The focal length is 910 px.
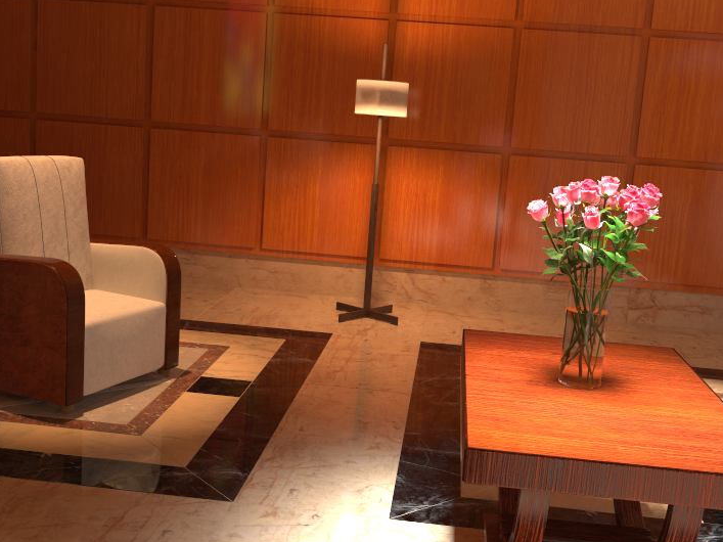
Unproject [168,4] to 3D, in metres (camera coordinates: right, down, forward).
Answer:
(-1.27, -1.76, 5.96)

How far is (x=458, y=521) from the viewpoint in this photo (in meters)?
2.89

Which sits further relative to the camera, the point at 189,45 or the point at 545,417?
the point at 189,45

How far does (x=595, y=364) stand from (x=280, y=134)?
12.7 ft

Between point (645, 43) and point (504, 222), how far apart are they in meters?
1.43

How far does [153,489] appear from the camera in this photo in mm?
2970

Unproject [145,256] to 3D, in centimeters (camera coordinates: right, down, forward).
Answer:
(-96, -7, 406)

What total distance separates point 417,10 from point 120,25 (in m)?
1.97

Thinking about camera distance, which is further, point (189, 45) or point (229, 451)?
point (189, 45)

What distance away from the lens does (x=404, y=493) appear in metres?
3.07

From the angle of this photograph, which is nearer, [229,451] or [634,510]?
[634,510]

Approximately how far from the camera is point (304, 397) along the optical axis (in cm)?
400

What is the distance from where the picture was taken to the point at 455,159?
5.90 meters

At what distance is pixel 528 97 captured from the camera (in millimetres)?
5785

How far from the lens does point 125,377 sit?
3863 millimetres

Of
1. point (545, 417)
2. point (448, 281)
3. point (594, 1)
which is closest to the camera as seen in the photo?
point (545, 417)

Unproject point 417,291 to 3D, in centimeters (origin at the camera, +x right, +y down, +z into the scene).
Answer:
(38, 14, 613)

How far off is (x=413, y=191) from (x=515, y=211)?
0.68m

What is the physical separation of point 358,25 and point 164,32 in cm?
129

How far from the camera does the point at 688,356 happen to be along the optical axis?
17.1ft

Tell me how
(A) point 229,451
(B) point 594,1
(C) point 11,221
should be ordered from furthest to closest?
(B) point 594,1, (C) point 11,221, (A) point 229,451

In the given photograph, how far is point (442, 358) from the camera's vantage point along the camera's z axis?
15.7 ft

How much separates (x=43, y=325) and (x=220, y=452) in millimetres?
879
